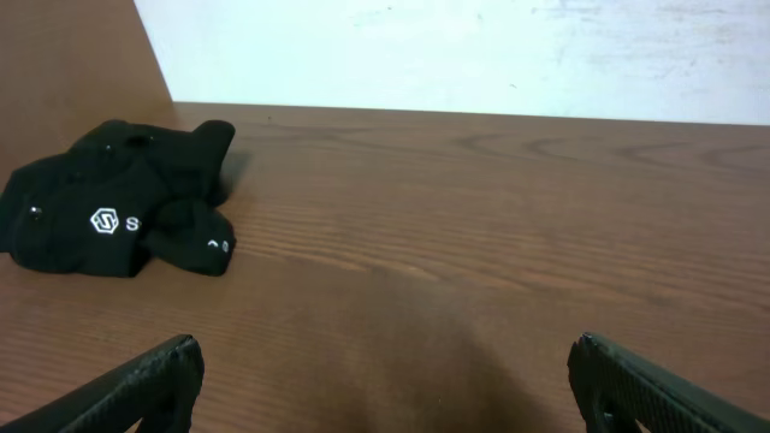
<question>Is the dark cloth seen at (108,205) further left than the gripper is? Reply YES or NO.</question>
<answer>YES</answer>
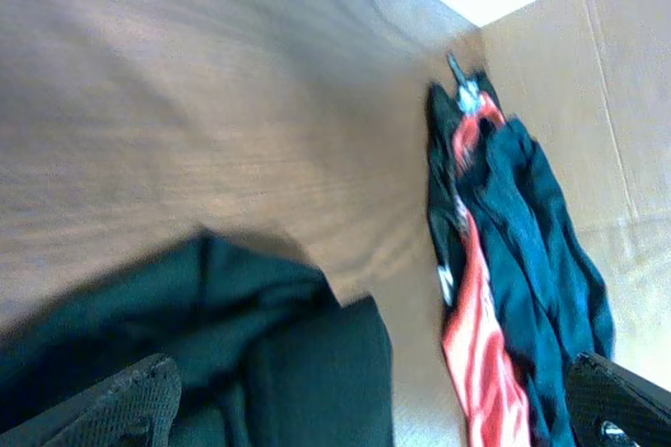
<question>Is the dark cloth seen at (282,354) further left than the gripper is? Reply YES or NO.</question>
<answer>YES</answer>
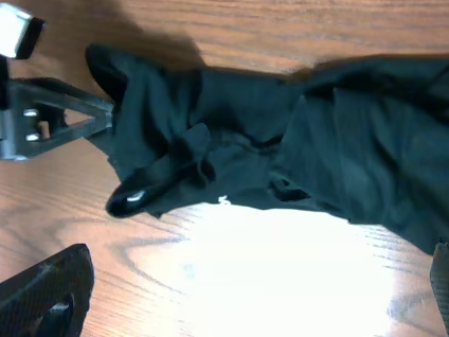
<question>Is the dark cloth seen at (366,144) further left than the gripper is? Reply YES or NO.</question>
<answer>NO</answer>
